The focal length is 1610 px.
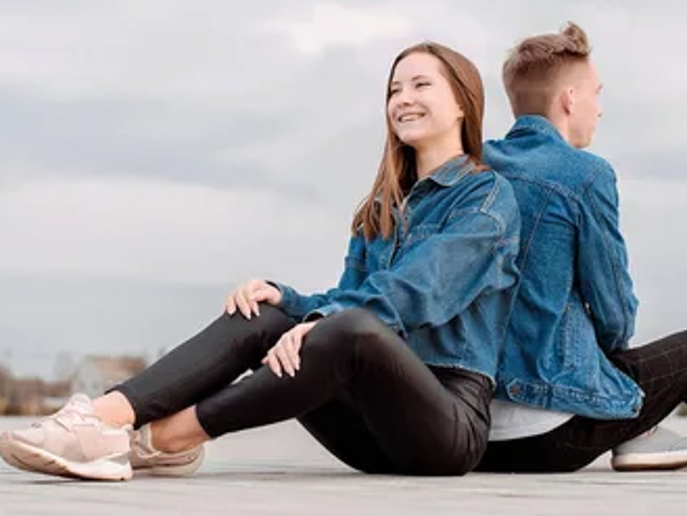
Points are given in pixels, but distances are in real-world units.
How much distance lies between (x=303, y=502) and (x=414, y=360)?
772 mm

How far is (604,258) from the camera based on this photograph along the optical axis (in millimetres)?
4802

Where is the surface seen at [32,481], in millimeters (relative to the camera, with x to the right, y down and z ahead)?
(-899, 645, 4676)

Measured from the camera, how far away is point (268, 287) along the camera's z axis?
4.62m

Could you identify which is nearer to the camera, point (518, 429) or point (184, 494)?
point (184, 494)

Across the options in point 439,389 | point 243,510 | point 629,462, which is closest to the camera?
point 243,510

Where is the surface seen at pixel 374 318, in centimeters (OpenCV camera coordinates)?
(8, 16, 435)

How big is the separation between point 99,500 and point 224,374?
35.0 inches

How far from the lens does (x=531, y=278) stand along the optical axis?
4.83 meters

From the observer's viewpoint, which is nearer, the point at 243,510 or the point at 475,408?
the point at 243,510

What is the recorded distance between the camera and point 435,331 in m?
4.60

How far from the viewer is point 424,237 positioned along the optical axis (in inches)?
183

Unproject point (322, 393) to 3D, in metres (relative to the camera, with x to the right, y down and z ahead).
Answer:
(-0.06, 0.37, 4.40)

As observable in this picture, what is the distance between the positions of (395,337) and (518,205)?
0.73 metres

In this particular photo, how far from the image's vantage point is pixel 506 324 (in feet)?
15.7

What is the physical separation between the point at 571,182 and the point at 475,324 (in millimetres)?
554

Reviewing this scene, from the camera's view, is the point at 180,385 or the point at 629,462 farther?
the point at 629,462

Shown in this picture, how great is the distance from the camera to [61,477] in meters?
4.57

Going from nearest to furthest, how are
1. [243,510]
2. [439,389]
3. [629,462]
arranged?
[243,510] < [439,389] < [629,462]

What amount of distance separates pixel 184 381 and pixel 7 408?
1666 cm

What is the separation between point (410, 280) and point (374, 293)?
11 cm

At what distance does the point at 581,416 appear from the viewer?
485 centimetres

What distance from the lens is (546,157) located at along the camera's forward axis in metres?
4.94
